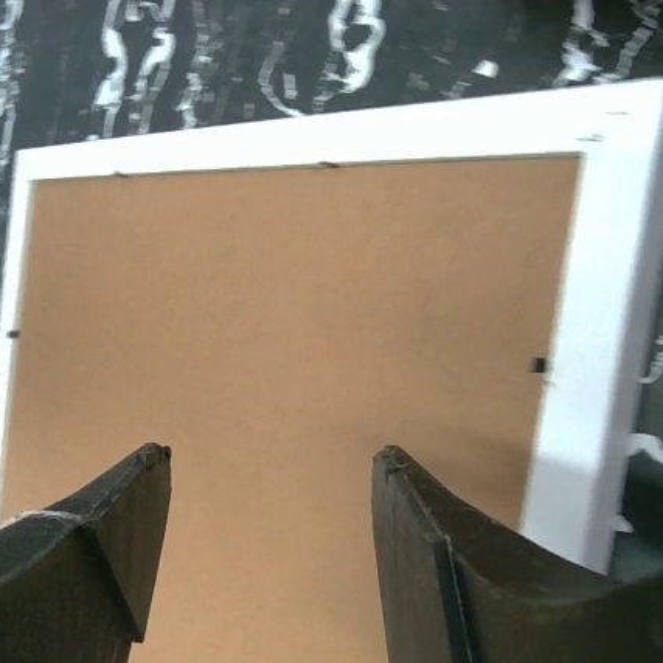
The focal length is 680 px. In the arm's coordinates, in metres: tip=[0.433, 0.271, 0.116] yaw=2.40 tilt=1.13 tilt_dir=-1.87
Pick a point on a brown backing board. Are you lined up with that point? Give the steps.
Brown backing board: pixel (288, 317)
Spot straight below the gripper: (447, 452)
Error right in the image ≈ -0.065 m
Error up in the image ≈ 0.050 m
Image right, in the arm's axes = (cos(yaw), sin(yaw)) = (cos(2.40), sin(2.40)) = (-0.737, 0.675)
Image up, in the arm's axes = (-sin(yaw), cos(yaw)) = (-0.675, -0.737)
Move = error right × image right + error up × image up = -0.065 × (-0.737, 0.675) + 0.050 × (-0.675, -0.737) = (0.014, -0.081) m
New position = tip + move = (0.433, 0.271) + (0.014, -0.081) = (0.447, 0.190) m
Length of the move = √(0.014² + (-0.081)²) = 0.082 m
Lined up (within 0.02 m)? 0.082 ≥ 0.02, so no
